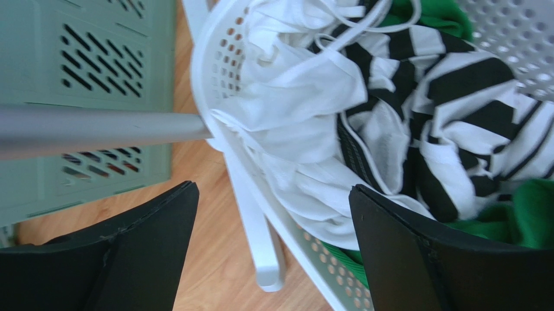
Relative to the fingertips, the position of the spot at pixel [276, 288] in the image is lower.
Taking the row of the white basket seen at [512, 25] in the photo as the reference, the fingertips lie below it.
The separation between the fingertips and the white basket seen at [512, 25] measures 208 mm.
